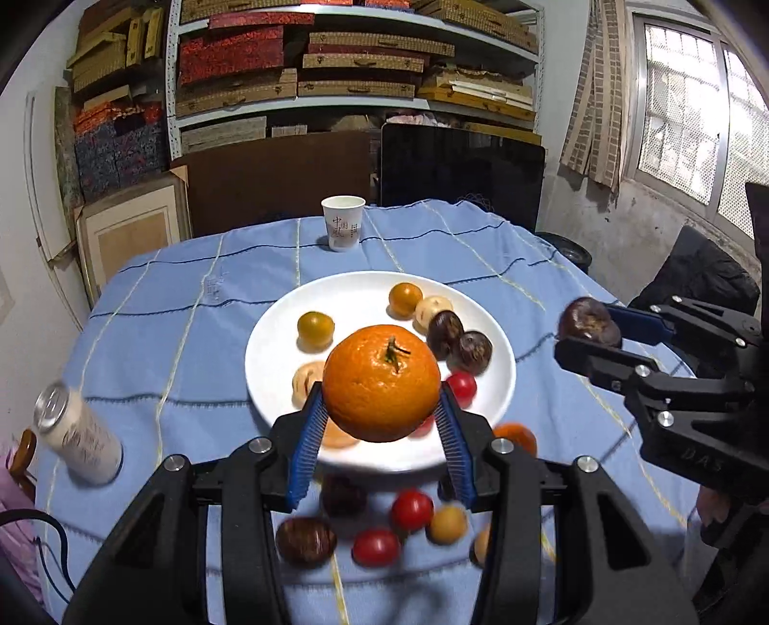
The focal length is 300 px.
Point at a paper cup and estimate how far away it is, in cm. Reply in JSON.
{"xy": [342, 211], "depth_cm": 44.6}
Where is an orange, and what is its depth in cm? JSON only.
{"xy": [380, 376], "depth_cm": 9.6}
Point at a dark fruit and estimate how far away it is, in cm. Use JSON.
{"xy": [586, 318], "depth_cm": 12.5}
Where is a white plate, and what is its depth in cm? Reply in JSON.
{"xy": [353, 300], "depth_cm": 36.2}
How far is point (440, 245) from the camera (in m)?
0.53
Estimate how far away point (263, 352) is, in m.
0.27
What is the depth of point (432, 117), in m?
1.23
